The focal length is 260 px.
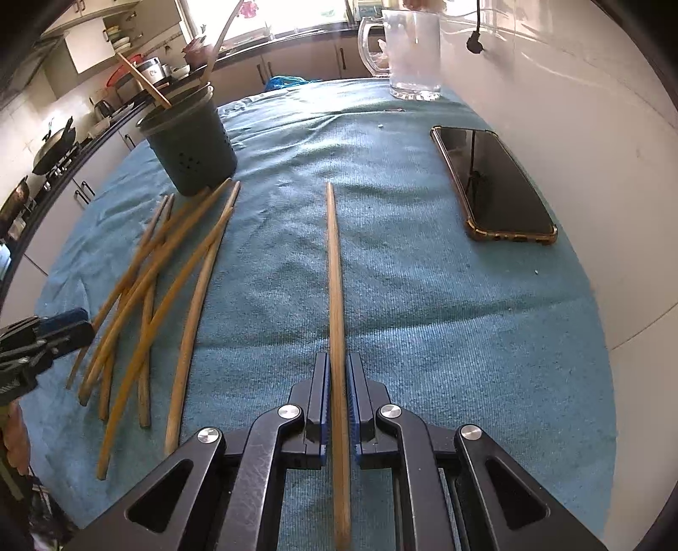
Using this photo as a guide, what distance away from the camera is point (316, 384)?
9.5 centimetres

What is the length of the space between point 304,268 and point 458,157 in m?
0.17

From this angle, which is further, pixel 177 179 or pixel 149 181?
pixel 149 181

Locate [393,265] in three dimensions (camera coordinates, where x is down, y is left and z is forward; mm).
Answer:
(-16, -36, 154)

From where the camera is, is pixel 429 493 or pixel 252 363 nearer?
pixel 429 493

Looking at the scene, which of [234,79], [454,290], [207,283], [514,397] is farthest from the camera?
[234,79]

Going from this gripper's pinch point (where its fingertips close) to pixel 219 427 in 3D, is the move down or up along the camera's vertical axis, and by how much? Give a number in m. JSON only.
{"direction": "down", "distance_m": 0.037}

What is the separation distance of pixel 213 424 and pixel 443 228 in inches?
7.39

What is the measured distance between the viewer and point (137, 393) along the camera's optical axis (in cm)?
13.1

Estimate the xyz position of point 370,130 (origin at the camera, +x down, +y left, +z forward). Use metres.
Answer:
(-0.176, -0.040, 0.242)

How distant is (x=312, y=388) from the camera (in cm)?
9.1

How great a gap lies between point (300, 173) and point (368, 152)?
68 millimetres

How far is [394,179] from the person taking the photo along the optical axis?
194 millimetres

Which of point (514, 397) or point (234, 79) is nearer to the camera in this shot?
point (514, 397)

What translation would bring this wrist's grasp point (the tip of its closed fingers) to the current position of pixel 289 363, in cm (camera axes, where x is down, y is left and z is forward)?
(0.1, 2.5, 0.3)

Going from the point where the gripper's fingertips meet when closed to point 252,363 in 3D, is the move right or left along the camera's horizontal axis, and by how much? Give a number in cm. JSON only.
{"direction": "left", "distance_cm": 4.6}

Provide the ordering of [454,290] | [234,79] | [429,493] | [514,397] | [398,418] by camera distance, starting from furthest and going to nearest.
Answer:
[234,79] > [454,290] > [514,397] > [398,418] > [429,493]

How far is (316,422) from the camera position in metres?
0.07

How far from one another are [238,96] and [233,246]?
141.2 cm

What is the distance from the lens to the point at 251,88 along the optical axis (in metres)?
1.01

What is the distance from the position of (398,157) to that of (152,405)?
0.906ft

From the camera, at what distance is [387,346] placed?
0.13 m

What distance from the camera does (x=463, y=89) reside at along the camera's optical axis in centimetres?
46.0

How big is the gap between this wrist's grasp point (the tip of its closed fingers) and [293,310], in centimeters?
4.0

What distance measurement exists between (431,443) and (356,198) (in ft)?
0.56

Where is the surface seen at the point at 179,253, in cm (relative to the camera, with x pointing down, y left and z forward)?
(-3.3, 13.0, 18.9)

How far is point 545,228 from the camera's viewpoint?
0.462ft
